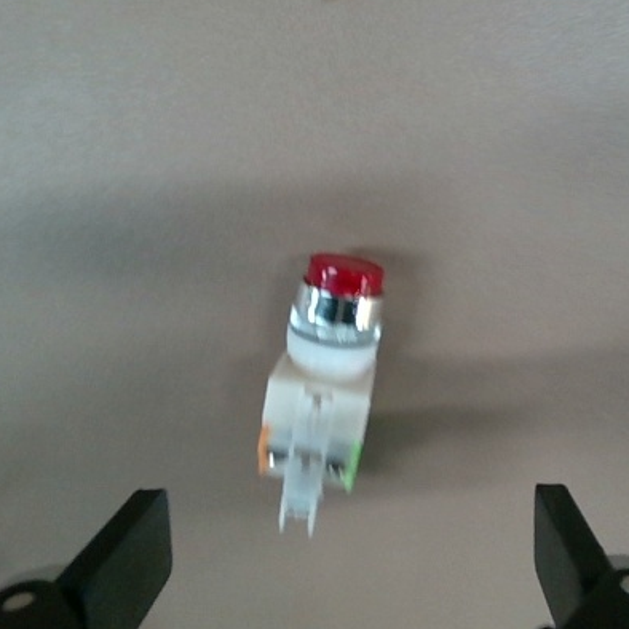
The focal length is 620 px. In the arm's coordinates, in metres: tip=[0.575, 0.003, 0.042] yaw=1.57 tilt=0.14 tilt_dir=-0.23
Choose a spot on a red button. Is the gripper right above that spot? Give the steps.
Red button: at (342, 275)
Spot straight below the gripper: (362, 456)
Gap right in the picture ≈ -0.004 m
Gap up in the picture ≈ 0.054 m
Picture right, in the arm's axes = (cos(yaw), sin(yaw)) = (cos(1.57), sin(1.57)) = (0.001, 1.000)
Picture up, in the arm's axes = (-sin(yaw), cos(yaw)) = (-1.000, 0.001)
Move = gap right · picture right + gap up · picture up = -0.004 · (0.001, 1.000) + 0.054 · (-1.000, 0.001) = (-0.054, -0.004) m
New position = tip + move = (0.575, 0.003) + (-0.054, -0.004) = (0.521, -0.001) m
Distance to move = √((-0.054)² + (-0.004)²) = 0.054 m
Lined up (within 0.02 m)? 0.054 ≥ 0.02, so no
